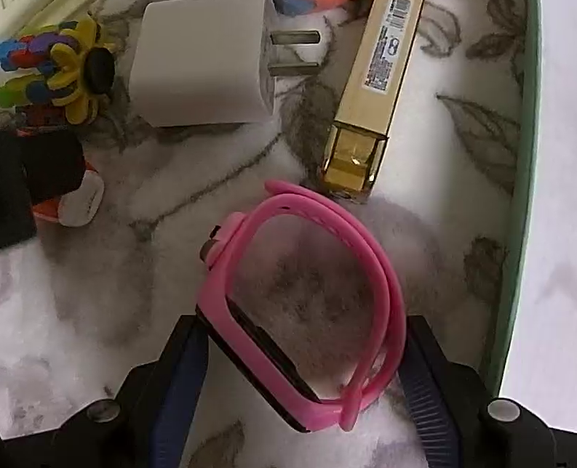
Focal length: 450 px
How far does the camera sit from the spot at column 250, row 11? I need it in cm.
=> 12.2
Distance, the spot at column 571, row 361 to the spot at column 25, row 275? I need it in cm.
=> 19.1
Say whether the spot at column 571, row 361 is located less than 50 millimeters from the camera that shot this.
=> nope
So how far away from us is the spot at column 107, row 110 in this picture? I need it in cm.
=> 15.4
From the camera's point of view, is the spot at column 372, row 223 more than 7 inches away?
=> nope
